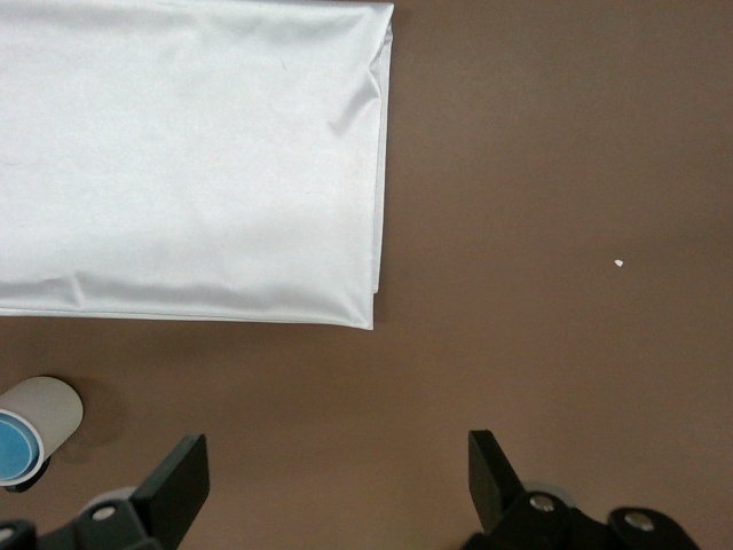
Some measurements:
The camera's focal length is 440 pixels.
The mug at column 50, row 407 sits 508 mm from the camera.
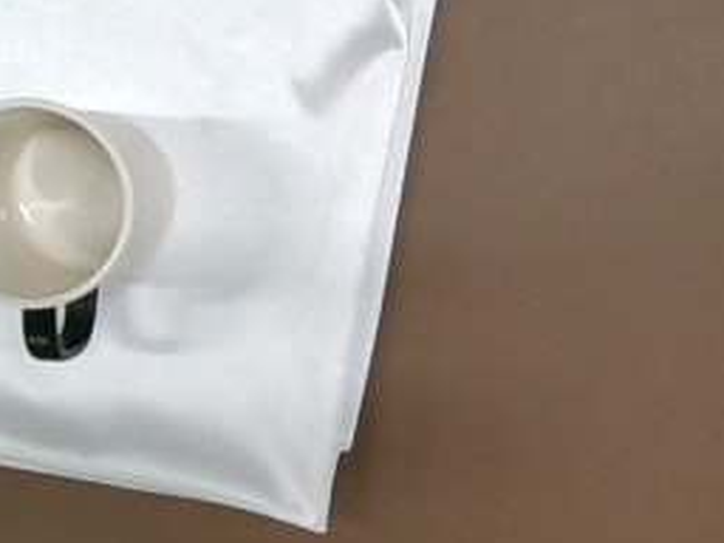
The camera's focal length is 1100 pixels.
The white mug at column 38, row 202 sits 606 mm from the camera.
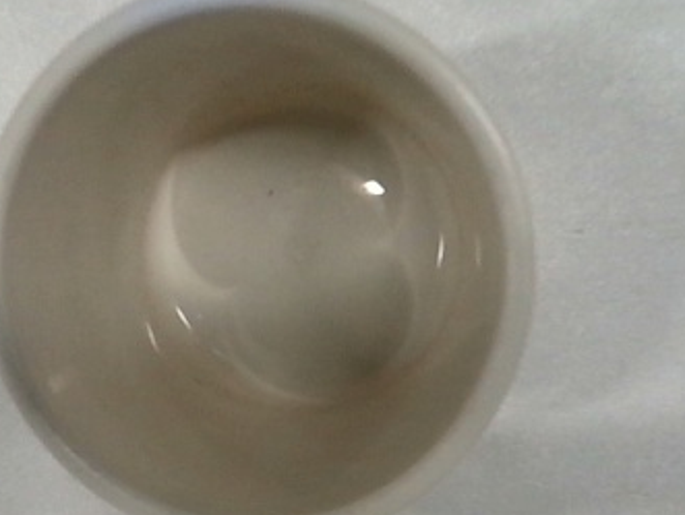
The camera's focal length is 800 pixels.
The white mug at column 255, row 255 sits 216 mm from the camera.
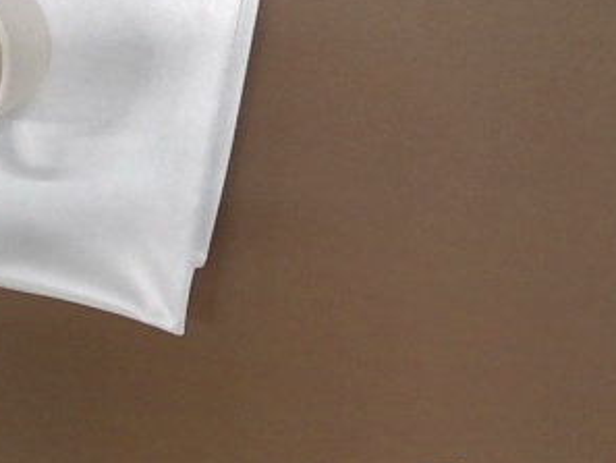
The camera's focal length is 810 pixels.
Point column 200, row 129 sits 474 mm from the camera.
